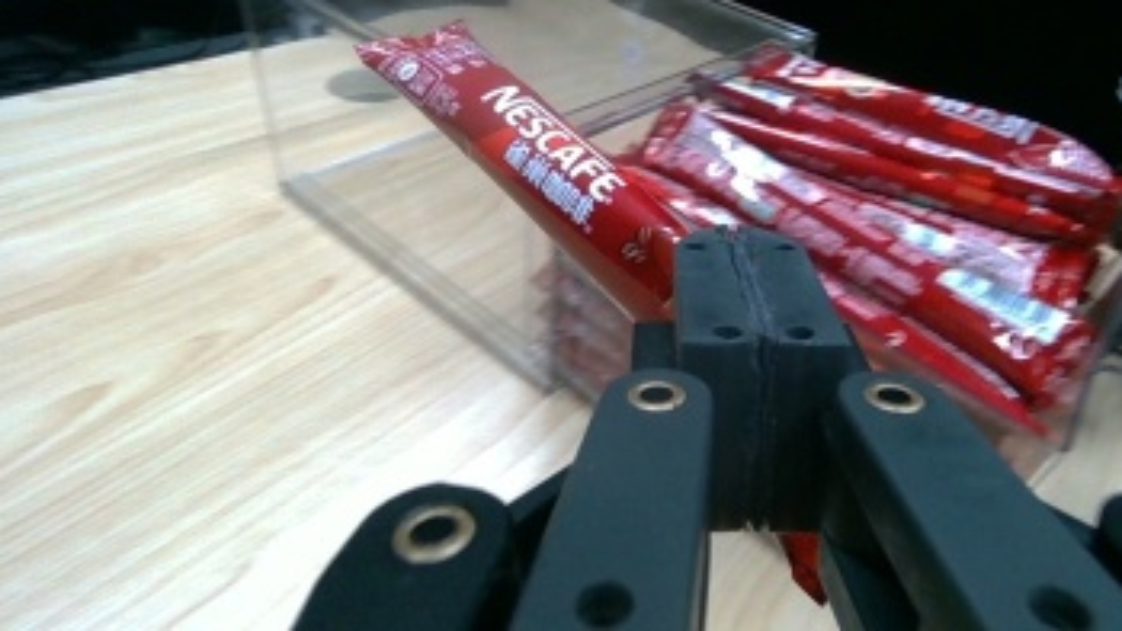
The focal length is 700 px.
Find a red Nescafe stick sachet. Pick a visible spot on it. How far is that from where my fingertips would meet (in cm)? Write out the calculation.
Where the fingertips would meet: pixel (723, 293), depth ≈ 11.4 cm
Red Nescafe stick sachet: pixel (992, 132), depth ≈ 24.5 cm
Ahead = object depth − fingertip depth = 24.5 − 11.4 = 13.1 cm
Right of the fingertips ≈ 10.6 cm
Down from the fingertips ≈ -4.8 cm
Total distance = √(ahead² + right² + down²) = √(13.1² + 10.6² + (-4.8)²) = 17.5 cm
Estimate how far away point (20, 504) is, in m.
0.201
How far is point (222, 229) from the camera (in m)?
0.310
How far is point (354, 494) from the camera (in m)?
0.219
